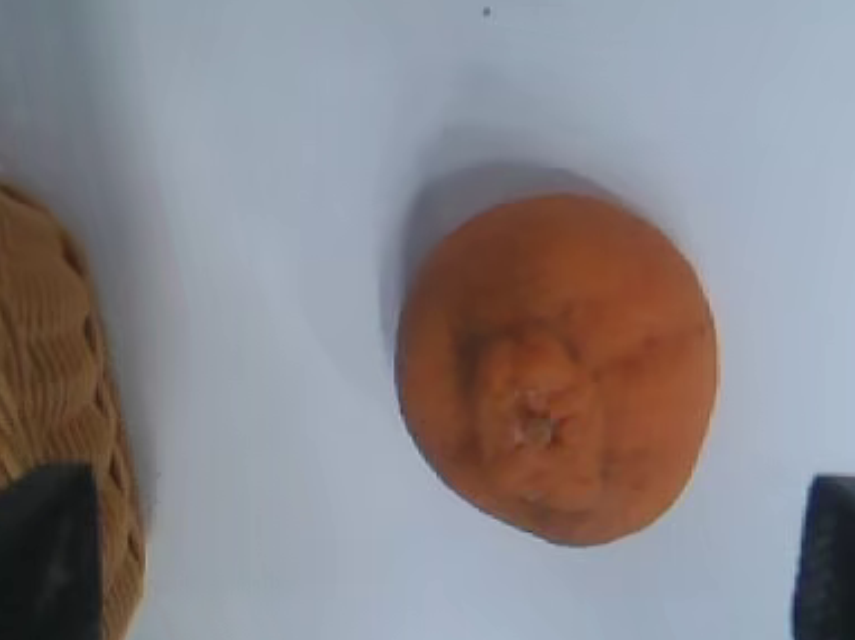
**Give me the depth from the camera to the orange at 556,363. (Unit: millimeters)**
256 millimeters

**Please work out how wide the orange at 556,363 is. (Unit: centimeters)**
7.8 centimeters

